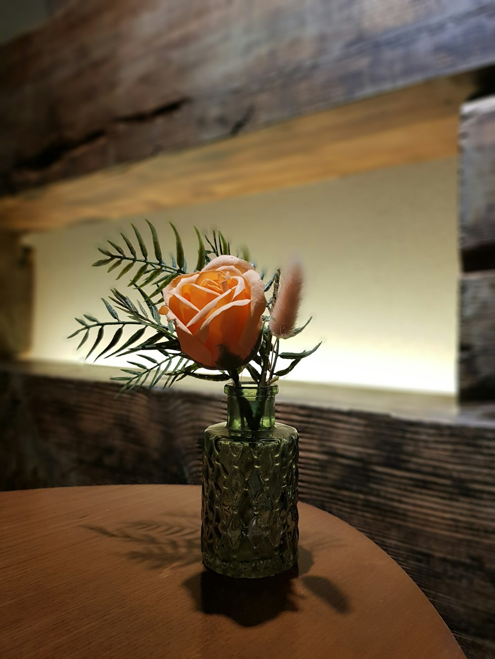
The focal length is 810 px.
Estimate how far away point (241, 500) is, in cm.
48.1
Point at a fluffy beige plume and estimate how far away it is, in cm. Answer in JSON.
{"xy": [288, 301], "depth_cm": 46.8}
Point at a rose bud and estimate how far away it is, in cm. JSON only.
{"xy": [217, 312], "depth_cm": 45.1}
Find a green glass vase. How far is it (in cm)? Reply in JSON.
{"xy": [250, 488], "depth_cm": 48.0}
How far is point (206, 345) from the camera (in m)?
0.465
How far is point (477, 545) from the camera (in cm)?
71.3
